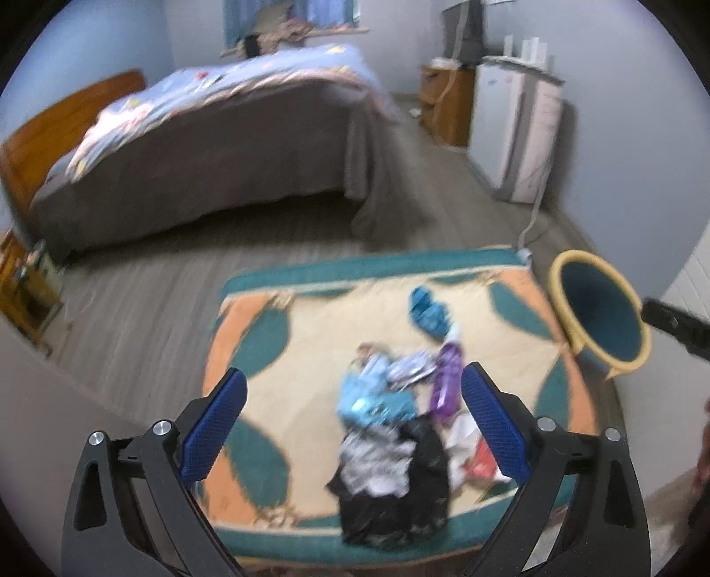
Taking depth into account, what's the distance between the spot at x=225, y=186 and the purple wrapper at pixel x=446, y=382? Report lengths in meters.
0.813
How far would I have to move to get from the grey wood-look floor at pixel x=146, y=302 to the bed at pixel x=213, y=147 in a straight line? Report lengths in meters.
0.543
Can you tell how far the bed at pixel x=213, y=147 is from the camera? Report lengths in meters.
0.652
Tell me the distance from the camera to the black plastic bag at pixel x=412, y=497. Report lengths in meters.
0.189
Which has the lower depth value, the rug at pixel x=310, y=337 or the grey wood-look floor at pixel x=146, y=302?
rug
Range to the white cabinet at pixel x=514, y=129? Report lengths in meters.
0.755
